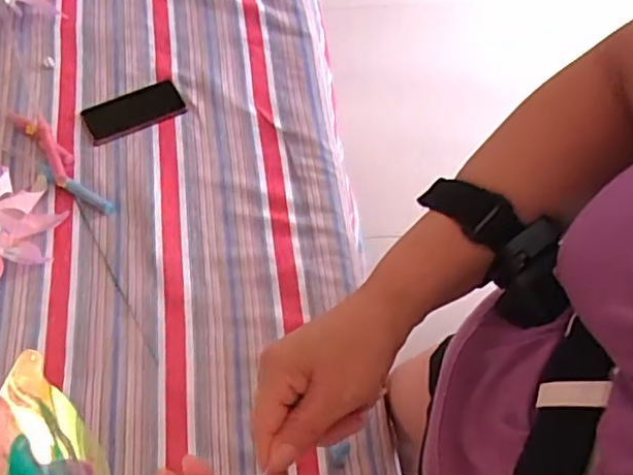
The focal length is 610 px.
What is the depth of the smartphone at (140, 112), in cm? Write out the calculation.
Edges: (84, 129), (181, 95)
Physical size across the line of sight ~ 17.3 cm
Size in pixels = sqrt((181 - 84)**2 + (129 - 95)**2) = 103 px
Distance from the camera = focal length * physical size / size in pixels = 610 * 17.3 / 103 = 102.5 cm
